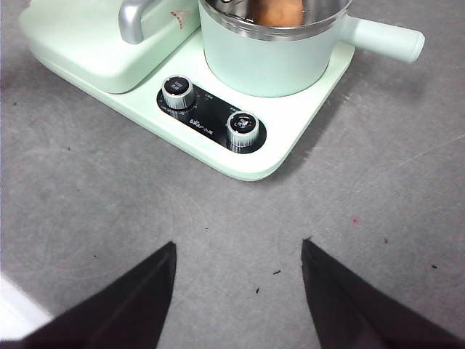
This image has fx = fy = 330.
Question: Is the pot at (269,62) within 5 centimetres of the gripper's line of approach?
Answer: No.

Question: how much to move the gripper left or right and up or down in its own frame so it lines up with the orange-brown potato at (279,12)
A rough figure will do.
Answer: 4 centimetres right; 10 centimetres up.

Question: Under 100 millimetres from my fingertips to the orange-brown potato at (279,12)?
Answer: No.

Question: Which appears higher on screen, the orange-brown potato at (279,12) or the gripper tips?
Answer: The orange-brown potato at (279,12).

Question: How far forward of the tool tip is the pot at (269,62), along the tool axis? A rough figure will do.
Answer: 24 centimetres.

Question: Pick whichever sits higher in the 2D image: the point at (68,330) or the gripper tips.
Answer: The gripper tips.

